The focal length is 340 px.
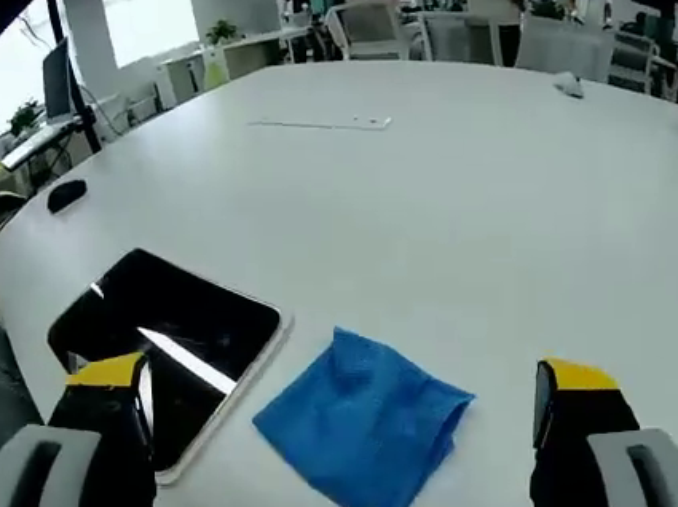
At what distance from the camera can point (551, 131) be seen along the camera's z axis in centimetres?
45.7

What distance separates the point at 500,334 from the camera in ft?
0.71

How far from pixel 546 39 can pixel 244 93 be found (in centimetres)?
138.5

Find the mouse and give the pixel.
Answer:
(64, 195)

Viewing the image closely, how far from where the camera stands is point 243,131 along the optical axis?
0.61 metres

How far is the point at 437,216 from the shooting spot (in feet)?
1.08

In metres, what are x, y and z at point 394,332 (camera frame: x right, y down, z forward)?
(0.040, 0.056, 0.233)

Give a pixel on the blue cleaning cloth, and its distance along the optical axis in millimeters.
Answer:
[364, 418], 175 millimeters

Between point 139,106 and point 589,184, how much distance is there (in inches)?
196.40

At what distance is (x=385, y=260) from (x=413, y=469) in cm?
17.8

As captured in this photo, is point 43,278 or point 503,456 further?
point 43,278

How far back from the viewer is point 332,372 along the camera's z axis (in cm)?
20.8

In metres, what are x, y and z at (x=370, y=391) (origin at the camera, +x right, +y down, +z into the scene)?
(0.019, 0.083, 0.188)

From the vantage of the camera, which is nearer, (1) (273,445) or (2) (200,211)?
(1) (273,445)

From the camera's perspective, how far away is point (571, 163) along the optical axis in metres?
0.38

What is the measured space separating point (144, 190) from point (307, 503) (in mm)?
497

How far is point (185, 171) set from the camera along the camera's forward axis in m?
0.50

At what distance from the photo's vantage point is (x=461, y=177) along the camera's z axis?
378mm

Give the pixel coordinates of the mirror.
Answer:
(169,329)

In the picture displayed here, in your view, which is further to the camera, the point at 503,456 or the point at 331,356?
the point at 331,356
